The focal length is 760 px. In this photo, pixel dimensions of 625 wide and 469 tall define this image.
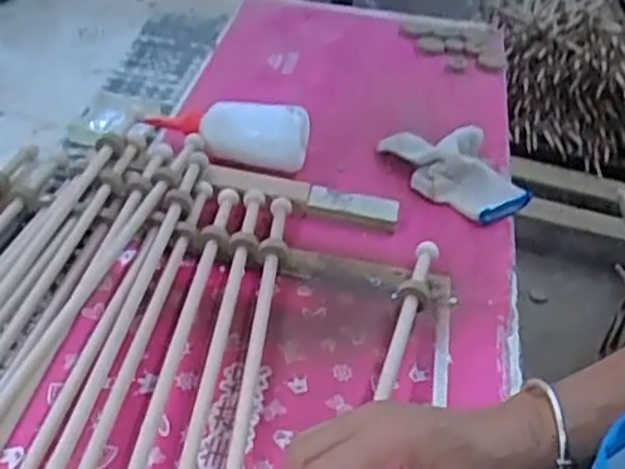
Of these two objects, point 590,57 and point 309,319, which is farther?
point 590,57

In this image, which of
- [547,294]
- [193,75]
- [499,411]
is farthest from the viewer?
[547,294]

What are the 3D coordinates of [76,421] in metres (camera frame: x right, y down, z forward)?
(-0.153, 0.122, 0.485)

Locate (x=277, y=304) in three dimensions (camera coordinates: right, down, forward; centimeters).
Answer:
(-2.7, 5.5, 59.3)

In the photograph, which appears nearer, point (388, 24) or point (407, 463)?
point (407, 463)

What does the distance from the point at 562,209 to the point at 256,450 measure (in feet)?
4.52

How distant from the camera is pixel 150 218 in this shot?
62.1 centimetres

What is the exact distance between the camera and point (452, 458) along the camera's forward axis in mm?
396

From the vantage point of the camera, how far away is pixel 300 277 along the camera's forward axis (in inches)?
24.43

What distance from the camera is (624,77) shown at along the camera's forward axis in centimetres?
168.5

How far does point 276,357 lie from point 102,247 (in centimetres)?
17.0

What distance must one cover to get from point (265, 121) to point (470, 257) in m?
0.23

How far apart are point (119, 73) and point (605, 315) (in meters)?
1.04

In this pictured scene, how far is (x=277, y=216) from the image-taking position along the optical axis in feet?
2.20

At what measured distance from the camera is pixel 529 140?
5.763ft

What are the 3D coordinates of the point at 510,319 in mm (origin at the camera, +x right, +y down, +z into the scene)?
(155, 67, 605)

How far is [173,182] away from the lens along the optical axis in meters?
0.65

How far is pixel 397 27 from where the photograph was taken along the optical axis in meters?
1.00

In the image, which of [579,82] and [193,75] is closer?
[193,75]

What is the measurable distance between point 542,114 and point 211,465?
1.47m

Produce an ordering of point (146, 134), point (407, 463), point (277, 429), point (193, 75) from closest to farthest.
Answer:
1. point (407, 463)
2. point (277, 429)
3. point (146, 134)
4. point (193, 75)

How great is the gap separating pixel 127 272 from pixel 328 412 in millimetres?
190

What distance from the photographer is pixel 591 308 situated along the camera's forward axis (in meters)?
1.52
